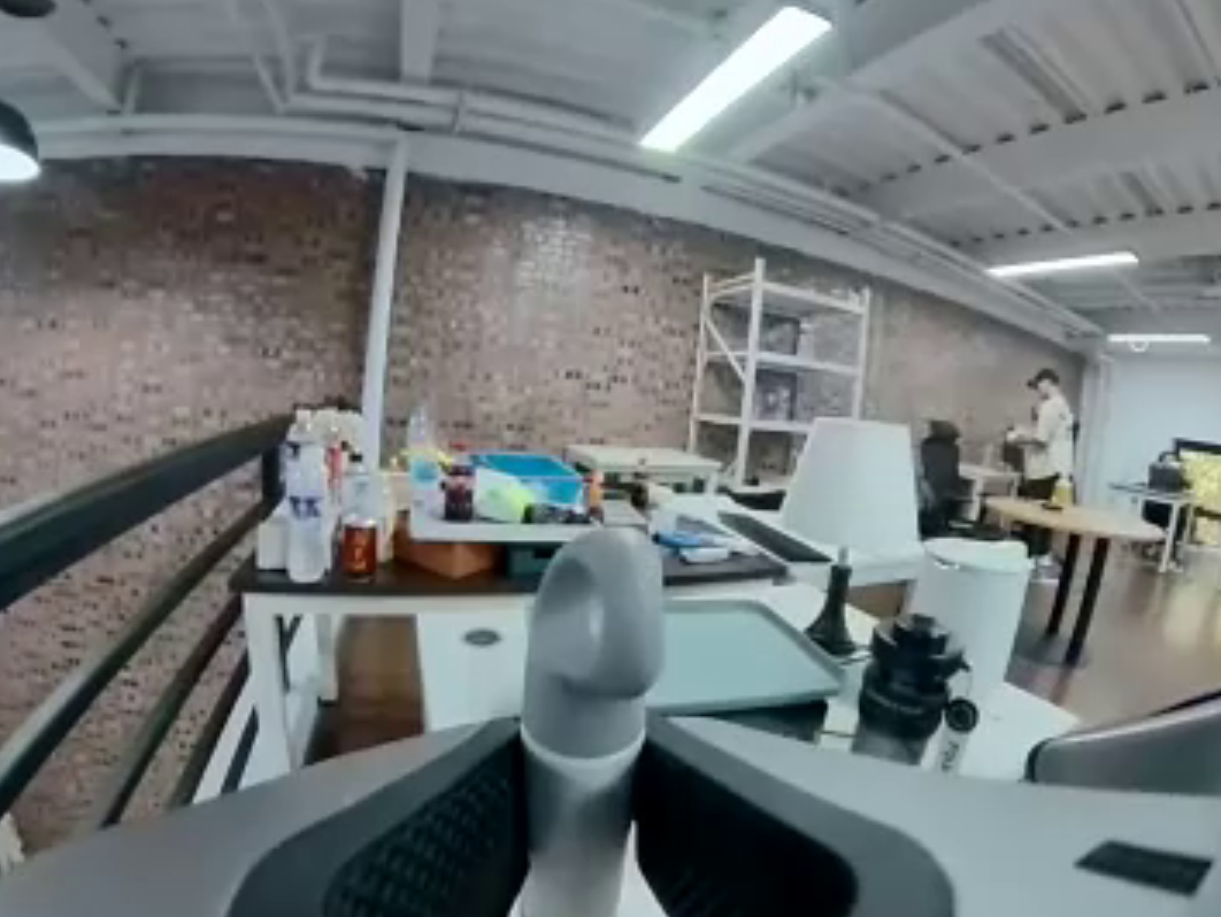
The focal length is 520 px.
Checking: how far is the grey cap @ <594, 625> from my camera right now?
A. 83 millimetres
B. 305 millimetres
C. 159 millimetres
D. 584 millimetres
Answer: A
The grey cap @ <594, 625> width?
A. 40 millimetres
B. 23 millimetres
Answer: B
